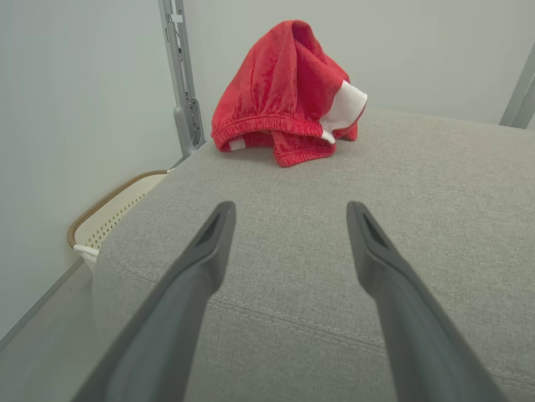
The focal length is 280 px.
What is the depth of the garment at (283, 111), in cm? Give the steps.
True size ≈ 14.8 cm
Opposite edges: (243, 62), (321, 157)
Apparent size = √((321 - 243)² + (157 - 62)²) = 123 px
Depth = focal length · true size / apparent size = 280 · 14.8 / 123 = 33.7 cm
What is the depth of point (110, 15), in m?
0.571
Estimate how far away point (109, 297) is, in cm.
26.4
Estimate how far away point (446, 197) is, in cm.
29.4
